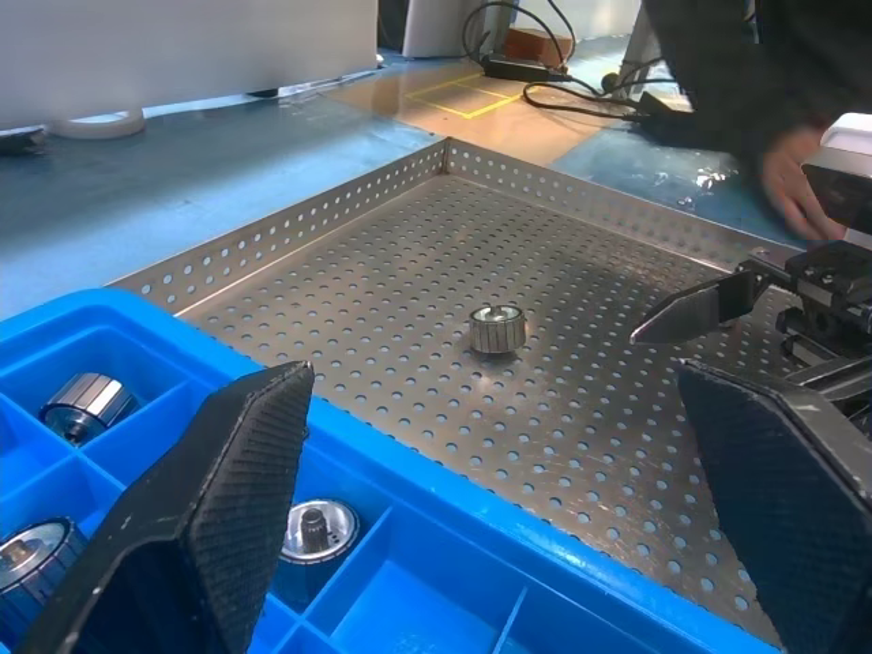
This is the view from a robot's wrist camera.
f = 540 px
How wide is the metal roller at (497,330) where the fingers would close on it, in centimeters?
around 3.5 cm
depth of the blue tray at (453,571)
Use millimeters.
around 198 mm
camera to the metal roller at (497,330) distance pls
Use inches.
around 13.0 in
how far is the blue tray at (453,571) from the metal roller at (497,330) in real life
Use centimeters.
around 16.3 cm
